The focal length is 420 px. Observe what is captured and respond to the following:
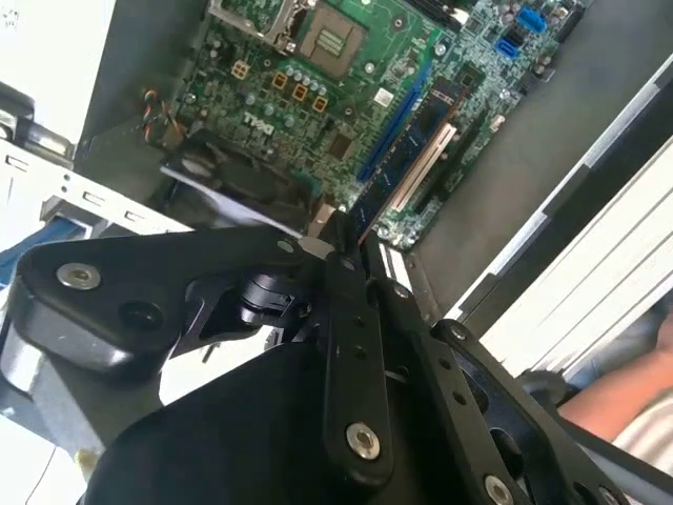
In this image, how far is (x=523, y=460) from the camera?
89 millimetres

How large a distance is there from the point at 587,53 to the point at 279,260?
307mm

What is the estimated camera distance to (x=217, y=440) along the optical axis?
2.37 inches

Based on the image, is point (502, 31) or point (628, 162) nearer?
point (628, 162)

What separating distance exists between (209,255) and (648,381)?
892 millimetres

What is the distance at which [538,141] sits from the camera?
0.303 metres

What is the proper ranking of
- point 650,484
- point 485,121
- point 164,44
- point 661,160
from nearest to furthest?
point 164,44, point 485,121, point 661,160, point 650,484

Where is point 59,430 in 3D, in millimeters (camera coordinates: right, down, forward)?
(-43, 28, 65)

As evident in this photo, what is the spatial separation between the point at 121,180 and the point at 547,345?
1.590 feet

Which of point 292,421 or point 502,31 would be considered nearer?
point 292,421

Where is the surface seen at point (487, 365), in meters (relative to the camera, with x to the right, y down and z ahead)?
(0.039, 0.029, 0.106)

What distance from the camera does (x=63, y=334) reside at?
0.064 metres

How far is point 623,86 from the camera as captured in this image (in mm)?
251

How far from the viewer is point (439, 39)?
0.324m

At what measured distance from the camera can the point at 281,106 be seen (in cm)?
34.6

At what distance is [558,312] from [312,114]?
355 mm

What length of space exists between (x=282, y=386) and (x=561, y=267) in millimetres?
441

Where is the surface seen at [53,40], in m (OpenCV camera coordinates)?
(-0.133, -0.099, 0.194)

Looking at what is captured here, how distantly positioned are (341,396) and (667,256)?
1.698ft

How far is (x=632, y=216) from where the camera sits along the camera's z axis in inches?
16.25

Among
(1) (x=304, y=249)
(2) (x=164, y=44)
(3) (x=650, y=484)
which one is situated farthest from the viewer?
(3) (x=650, y=484)

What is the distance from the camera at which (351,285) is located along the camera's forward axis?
0.111 meters

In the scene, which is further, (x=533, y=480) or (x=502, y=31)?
(x=502, y=31)
